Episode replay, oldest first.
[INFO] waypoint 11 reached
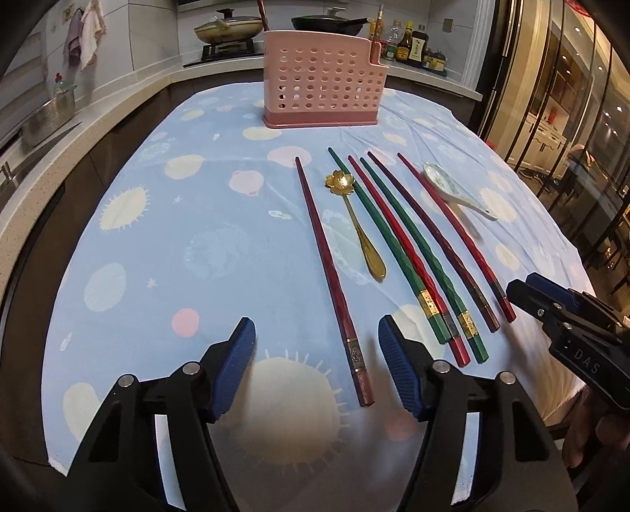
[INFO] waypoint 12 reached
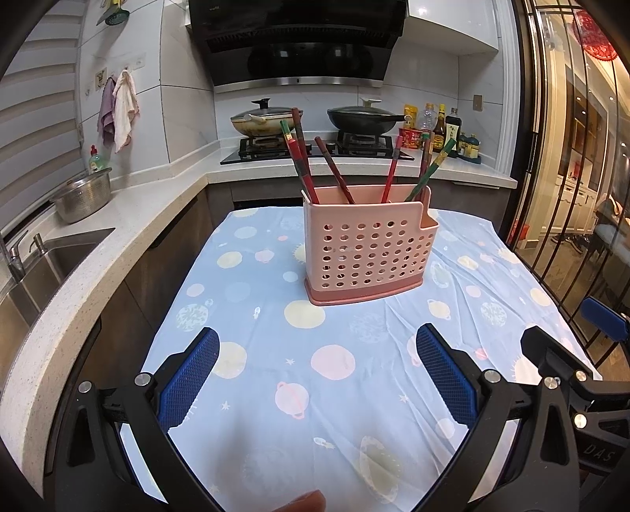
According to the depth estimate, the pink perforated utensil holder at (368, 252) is twelve inches from the camera.
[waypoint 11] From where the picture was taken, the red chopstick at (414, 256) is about seven inches away.
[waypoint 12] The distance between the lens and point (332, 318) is twelve inches.
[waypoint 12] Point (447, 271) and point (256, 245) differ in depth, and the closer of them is point (447, 271).
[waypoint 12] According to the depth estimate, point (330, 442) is seven inches from the camera.
